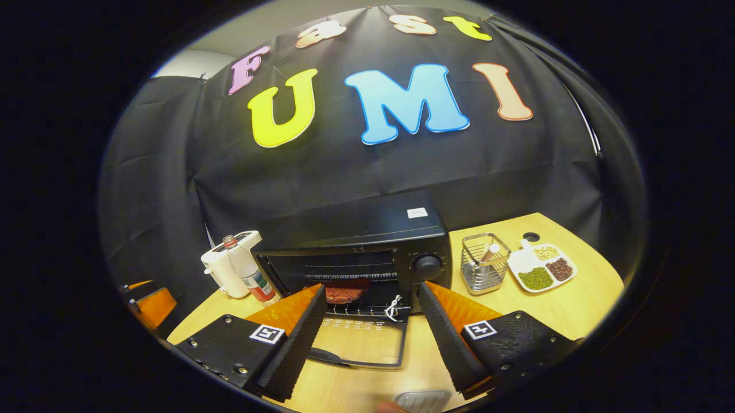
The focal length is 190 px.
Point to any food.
(343, 293)

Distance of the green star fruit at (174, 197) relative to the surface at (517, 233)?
This image doesn't seem to have a green star fruit in it.

